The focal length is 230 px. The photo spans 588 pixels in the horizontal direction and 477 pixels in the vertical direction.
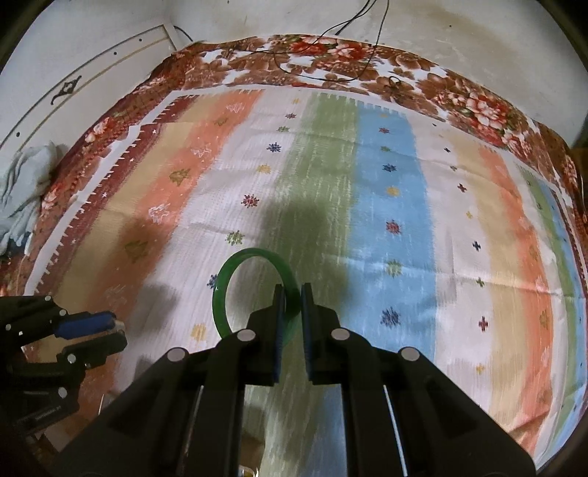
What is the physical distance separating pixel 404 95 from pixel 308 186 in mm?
482

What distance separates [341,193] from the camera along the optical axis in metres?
0.302

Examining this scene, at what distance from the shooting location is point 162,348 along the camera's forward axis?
190mm

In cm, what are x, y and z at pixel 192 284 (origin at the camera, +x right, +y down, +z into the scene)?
(-11.4, 5.3, 23.3)

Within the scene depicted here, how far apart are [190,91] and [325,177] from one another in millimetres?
515

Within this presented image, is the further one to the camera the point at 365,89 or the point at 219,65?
the point at 219,65

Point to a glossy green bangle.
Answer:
(224, 289)

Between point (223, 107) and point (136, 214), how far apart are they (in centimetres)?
31.1

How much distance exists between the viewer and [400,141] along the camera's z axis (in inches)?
14.69

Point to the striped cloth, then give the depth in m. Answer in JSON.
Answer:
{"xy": [386, 205], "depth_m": 0.291}

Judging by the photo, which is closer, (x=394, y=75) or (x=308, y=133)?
(x=308, y=133)

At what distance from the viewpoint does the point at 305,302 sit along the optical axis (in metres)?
0.104

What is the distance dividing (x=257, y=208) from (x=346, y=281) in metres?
0.143

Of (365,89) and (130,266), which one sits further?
(365,89)

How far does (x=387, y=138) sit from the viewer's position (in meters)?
0.375

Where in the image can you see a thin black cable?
[349,22]

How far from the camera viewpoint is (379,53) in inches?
22.17

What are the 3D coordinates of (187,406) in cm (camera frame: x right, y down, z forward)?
(-3.3, 5.3, 4.9)

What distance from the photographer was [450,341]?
19.3 centimetres

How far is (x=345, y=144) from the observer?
1.180 feet
